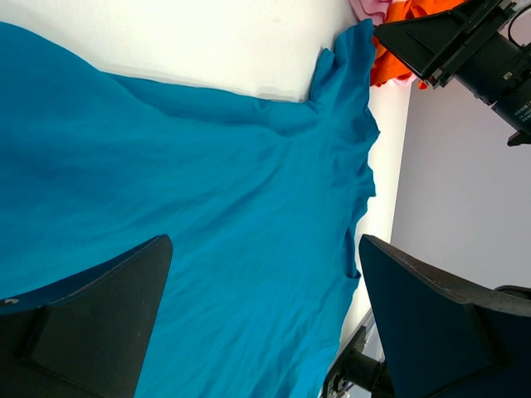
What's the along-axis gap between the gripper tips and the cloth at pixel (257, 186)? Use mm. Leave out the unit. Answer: 133
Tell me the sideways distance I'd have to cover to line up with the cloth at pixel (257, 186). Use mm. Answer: 7 to the left
